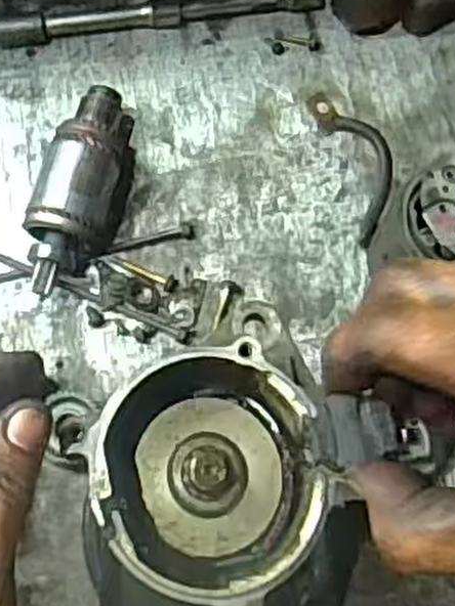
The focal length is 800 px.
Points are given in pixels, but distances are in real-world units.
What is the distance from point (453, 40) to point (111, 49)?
266mm

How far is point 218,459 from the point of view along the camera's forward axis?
341 millimetres

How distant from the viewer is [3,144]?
573mm

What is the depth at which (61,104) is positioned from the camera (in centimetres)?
58.1

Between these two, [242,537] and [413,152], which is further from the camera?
[413,152]

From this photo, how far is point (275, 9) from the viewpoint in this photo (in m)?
0.606

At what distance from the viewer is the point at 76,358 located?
53.7 cm

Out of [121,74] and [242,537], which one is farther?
[121,74]

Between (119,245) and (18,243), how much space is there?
0.229 feet

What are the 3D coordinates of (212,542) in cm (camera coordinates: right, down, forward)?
(-0.7, 9.2, 33.6)

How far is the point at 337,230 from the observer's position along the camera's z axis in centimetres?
56.6

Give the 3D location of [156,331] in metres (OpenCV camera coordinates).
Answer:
(-0.048, 0.017, 0.537)

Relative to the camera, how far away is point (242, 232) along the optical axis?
56.3cm

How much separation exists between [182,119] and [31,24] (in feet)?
0.461

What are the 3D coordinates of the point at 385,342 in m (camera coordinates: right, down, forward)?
(0.049, 0.011, 0.259)

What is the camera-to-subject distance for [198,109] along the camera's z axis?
0.585 metres

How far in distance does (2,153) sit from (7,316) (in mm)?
124

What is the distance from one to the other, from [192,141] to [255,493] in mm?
309

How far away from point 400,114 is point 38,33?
28.3 cm

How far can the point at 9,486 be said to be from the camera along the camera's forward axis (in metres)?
0.276
